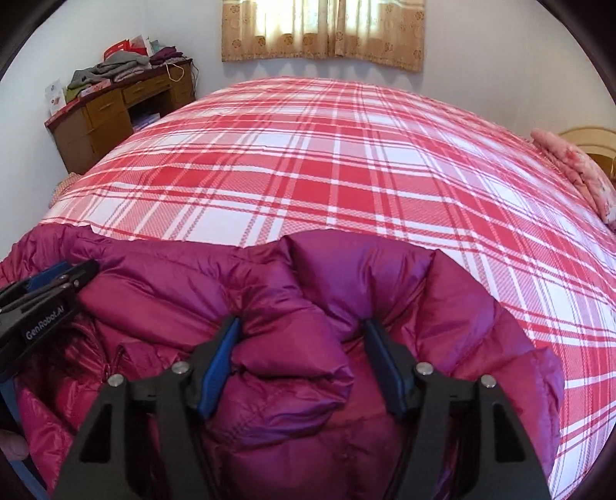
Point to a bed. [347, 173]
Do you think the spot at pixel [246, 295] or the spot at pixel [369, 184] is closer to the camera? The spot at pixel [246, 295]
